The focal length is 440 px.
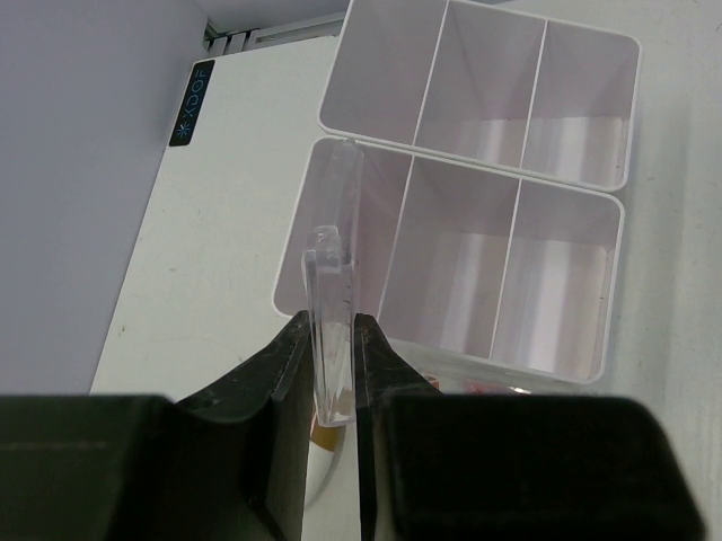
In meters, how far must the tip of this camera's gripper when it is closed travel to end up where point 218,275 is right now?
0.292

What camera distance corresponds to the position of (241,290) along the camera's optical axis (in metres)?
0.398

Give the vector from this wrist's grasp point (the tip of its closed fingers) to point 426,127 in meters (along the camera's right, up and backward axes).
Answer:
(0.046, 0.096, -0.090)

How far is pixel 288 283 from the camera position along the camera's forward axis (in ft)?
0.724

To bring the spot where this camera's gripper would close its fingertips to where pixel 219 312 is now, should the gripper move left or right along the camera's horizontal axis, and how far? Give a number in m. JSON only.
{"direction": "left", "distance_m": 0.116}

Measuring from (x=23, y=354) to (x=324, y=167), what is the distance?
345 mm

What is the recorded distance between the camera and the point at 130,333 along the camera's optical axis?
444 millimetres

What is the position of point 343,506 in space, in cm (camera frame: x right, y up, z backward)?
(-0.6, -16.2, -30.7)

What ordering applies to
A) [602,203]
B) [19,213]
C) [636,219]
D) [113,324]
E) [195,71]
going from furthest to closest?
[195,71]
[113,324]
[19,213]
[636,219]
[602,203]

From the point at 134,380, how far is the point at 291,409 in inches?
15.37

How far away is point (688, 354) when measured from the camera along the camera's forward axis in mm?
248

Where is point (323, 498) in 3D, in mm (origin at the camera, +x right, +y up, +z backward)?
(-21, -161, -315)

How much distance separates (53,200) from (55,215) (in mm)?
14

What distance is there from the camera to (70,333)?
0.427 metres

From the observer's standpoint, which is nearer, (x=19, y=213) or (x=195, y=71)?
(x=19, y=213)

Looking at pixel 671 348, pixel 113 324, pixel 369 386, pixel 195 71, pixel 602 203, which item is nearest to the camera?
pixel 369 386

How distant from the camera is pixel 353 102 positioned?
0.803 ft

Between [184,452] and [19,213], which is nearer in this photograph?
[184,452]

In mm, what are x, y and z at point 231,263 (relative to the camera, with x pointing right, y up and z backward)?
(-112, 11, -412)

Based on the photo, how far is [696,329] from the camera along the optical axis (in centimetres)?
24.9

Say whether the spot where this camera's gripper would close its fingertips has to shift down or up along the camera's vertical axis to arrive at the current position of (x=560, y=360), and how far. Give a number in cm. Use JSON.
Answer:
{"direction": "down", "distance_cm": 3.6}

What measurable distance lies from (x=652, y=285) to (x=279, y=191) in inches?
11.84

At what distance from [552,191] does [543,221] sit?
4.3 centimetres

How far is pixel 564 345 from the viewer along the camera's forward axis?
27.5 centimetres

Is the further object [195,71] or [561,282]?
[195,71]

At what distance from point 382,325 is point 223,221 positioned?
27.1 centimetres

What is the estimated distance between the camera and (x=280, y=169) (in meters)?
0.418
